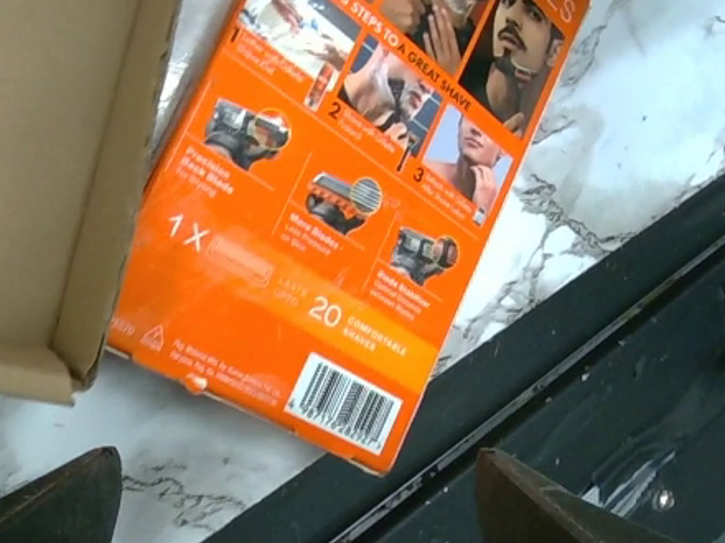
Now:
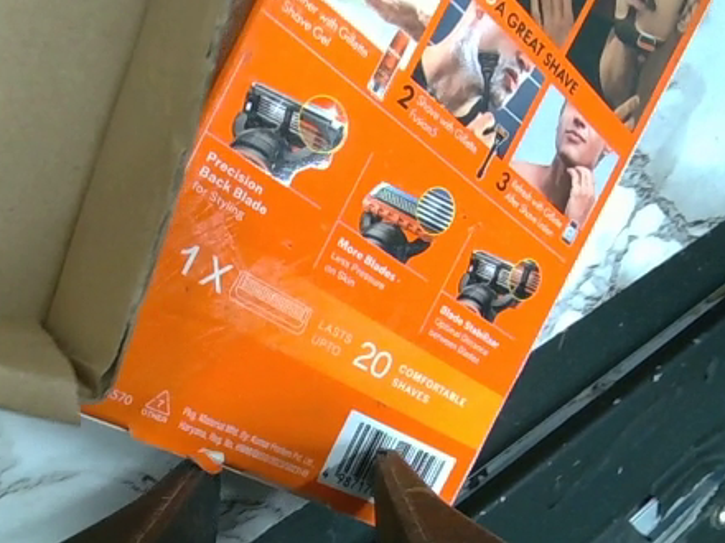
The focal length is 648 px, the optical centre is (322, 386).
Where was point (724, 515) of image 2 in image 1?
[663, 499]
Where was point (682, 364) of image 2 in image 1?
[610, 364]
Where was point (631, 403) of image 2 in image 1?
[563, 401]
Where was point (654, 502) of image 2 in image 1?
[596, 489]
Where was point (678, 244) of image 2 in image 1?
[592, 258]
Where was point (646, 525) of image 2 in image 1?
hidden
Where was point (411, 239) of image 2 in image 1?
moved
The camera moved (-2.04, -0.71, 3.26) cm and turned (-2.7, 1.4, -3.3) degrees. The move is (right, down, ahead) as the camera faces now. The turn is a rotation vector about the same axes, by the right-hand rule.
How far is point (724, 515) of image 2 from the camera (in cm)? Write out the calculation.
Match in image 1: (663, 499)
Lens distortion: small
With the camera's turn undone = (663, 499) rotated by (2.7, -1.4, 3.3) degrees = (635, 485)
Disparity in x = 635 − 724 = -89 px
Pixels from centre = 635 − 322 = 313 px
Depth = (focal length × move right − pixels from centre × move ahead) ÷ disparity = (648 × (-2.04) − 313 × 3.26) ÷ (-89) = (-1321.92 − 1020.38) ÷ (-89) = -2342.3 ÷ (-89) = 26.3 cm
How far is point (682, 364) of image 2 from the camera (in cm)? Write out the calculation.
Match in image 1: (610, 364)
Lens distortion: small
With the camera's turn undone = (610, 364) rotated by (2.7, -1.4, 3.3) degrees = (593, 350)
Disparity in x = 593 − 682 = -89 px
Pixels from centre = 593 − 322 = 271 px
Depth = (focal length × move right − pixels from centre × move ahead) ÷ disparity = (648 × (-2.04) − 271 × 3.26) ÷ (-89) = (-1321.92 − 883.46) ÷ (-89) = -2205.38 ÷ (-89) = 24.8 cm
